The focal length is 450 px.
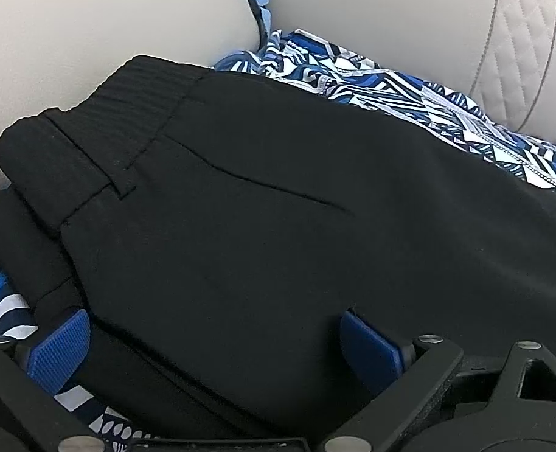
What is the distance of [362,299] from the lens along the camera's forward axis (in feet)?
0.548

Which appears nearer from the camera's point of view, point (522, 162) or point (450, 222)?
point (450, 222)

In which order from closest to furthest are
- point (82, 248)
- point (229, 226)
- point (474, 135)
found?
point (82, 248) < point (229, 226) < point (474, 135)

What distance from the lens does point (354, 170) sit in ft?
0.704

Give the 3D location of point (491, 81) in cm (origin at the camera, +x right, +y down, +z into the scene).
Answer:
(25.7, -16.5, 47.5)

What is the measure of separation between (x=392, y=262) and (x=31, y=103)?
0.184 meters

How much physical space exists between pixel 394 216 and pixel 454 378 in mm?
116

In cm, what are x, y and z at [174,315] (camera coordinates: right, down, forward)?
(-3.4, 3.1, 14.9)

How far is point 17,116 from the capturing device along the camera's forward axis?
18.6cm

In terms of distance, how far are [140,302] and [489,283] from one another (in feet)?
0.448

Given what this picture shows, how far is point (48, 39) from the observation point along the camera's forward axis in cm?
20.9

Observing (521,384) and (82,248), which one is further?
(82,248)

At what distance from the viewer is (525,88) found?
467mm

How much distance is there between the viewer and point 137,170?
0.624ft

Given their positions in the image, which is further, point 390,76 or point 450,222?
point 390,76

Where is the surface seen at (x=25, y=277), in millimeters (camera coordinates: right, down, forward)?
(-94, 20, 151)

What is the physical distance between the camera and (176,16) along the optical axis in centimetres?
32.8

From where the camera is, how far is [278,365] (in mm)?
141

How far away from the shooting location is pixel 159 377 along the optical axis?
5.35 inches

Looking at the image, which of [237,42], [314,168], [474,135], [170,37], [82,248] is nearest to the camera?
[82,248]

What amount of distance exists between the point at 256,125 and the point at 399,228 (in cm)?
8.8

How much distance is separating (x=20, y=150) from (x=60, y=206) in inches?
1.35

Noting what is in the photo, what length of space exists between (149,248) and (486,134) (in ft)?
1.127
